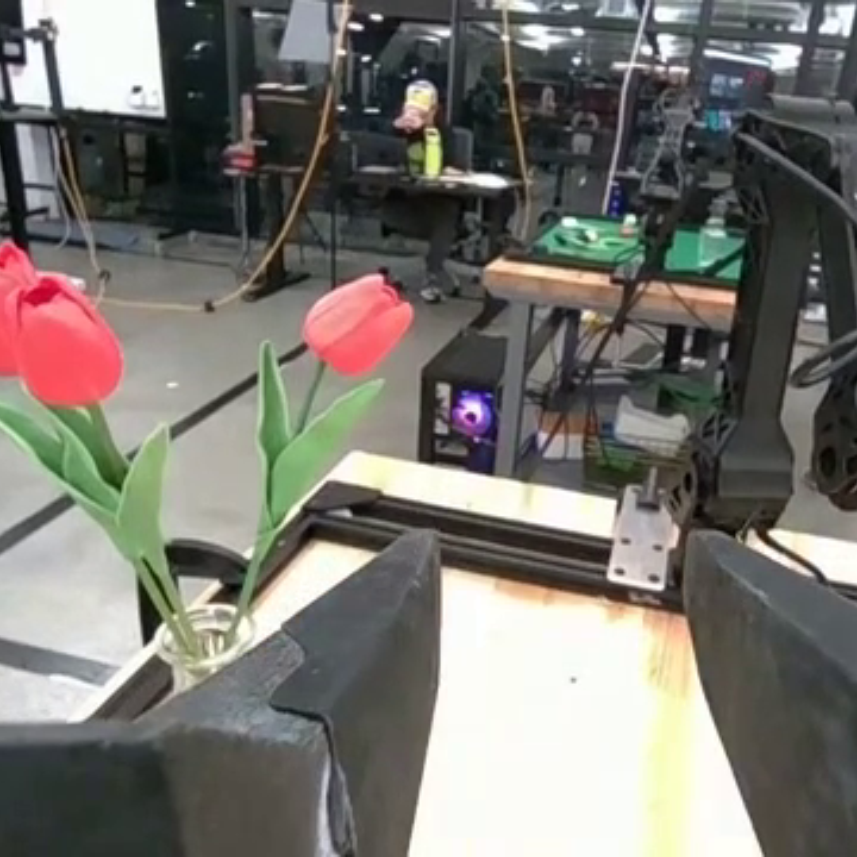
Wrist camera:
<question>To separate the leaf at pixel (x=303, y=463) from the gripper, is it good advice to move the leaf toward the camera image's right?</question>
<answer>No.</answer>
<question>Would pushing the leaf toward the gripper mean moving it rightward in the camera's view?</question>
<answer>Yes.</answer>
